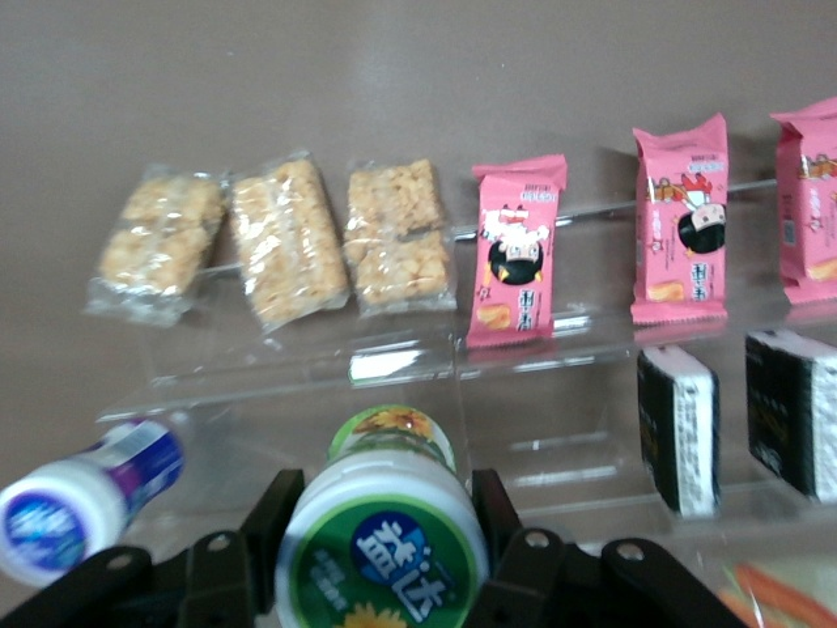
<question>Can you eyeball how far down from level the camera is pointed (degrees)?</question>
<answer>82°</answer>
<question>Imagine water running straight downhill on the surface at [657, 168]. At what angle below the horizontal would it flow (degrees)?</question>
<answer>7°</answer>
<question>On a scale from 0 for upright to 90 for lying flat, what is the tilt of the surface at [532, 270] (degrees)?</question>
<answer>85°</answer>
